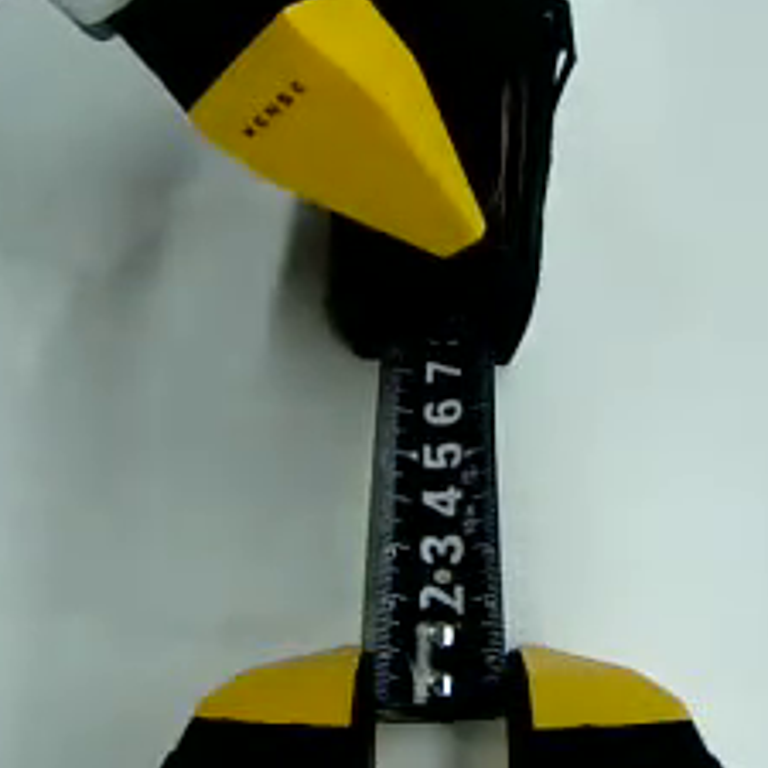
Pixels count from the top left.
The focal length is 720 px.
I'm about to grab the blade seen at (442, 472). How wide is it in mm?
23 mm

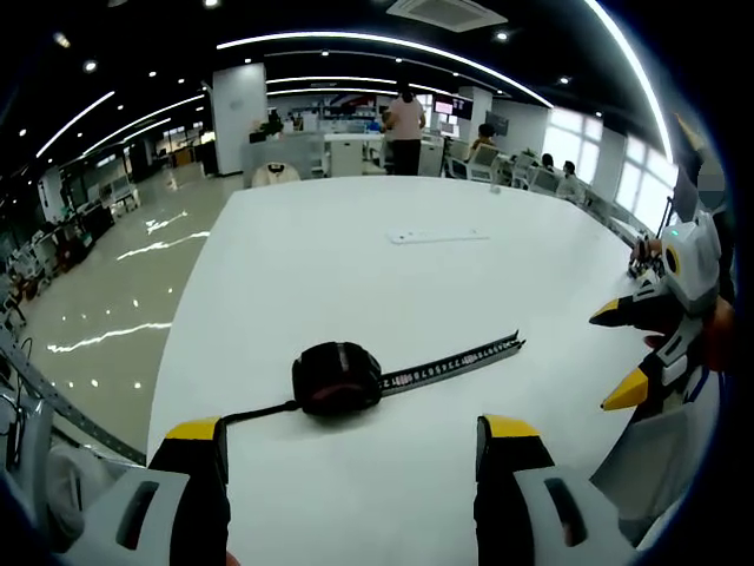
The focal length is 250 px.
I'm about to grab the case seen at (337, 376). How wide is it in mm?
86 mm

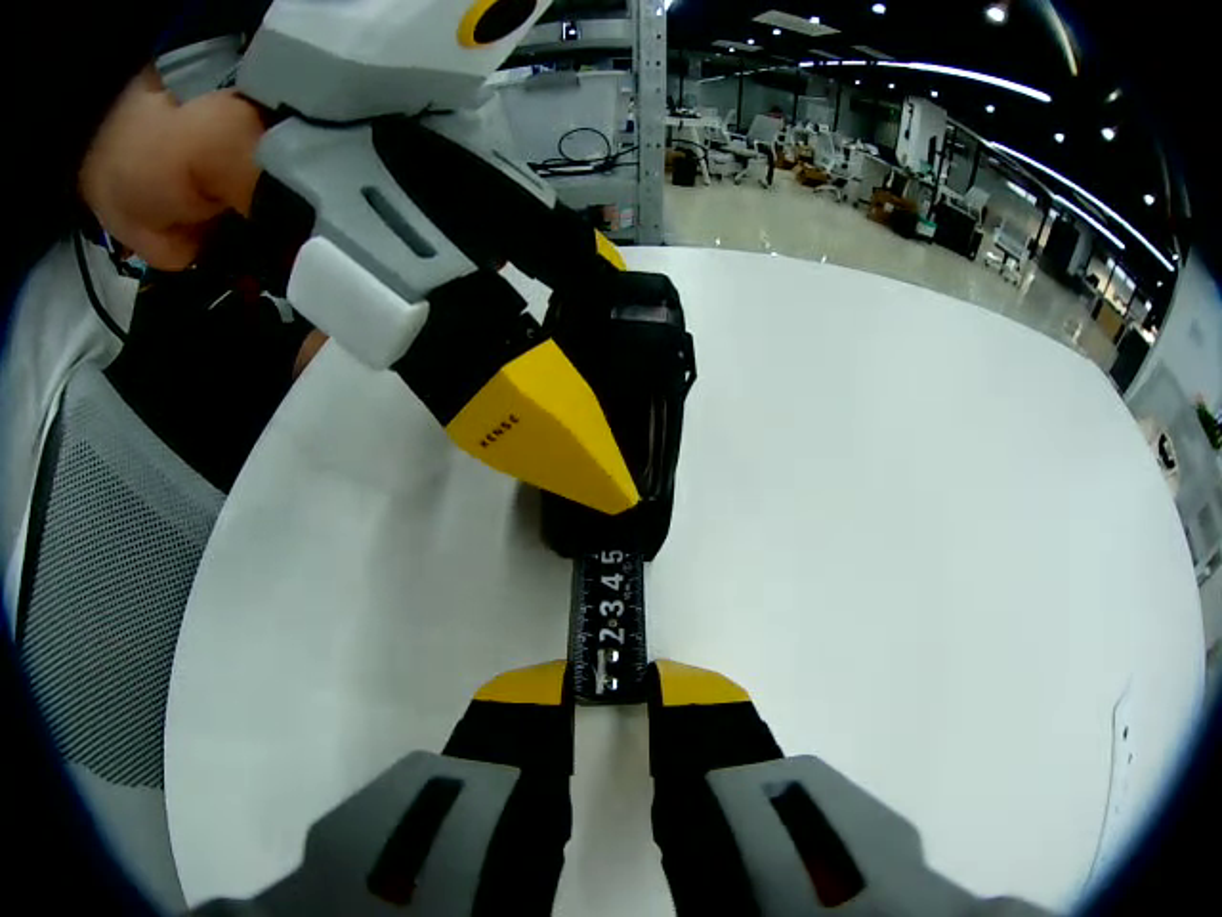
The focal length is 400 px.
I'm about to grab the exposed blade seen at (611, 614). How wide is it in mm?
23 mm

